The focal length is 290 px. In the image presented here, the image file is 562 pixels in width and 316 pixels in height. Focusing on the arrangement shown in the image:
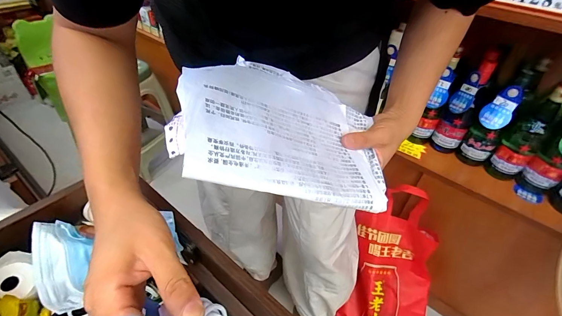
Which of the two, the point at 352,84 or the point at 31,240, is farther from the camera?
the point at 352,84

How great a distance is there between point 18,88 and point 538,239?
232.7 centimetres

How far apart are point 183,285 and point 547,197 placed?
2.689ft

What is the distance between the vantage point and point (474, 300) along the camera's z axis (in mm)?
937

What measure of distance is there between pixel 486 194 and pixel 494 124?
0.173 metres

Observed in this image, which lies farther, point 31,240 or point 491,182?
point 491,182

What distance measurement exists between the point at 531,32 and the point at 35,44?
2.006 m

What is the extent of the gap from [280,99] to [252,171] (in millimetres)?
113

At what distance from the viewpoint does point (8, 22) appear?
154.2 centimetres

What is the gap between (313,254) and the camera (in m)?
0.611

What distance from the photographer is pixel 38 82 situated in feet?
4.751

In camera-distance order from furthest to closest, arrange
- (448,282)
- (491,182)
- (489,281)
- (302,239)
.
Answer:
(448,282)
(489,281)
(491,182)
(302,239)

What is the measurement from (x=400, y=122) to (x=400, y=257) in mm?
598

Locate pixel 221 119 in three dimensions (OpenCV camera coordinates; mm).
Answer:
(-52, -34, 249)

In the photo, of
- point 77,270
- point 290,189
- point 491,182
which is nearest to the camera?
point 290,189

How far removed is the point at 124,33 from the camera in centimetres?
31.6

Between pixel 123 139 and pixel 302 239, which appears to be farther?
pixel 302 239

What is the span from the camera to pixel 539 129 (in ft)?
1.982

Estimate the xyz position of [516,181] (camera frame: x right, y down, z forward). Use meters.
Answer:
(0.559, 0.056, 0.680)

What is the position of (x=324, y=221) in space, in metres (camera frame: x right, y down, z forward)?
(0.090, 0.130, 0.586)

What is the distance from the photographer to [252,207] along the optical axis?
0.716m

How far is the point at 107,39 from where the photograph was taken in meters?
0.298

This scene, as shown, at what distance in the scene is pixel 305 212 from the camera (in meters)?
0.586
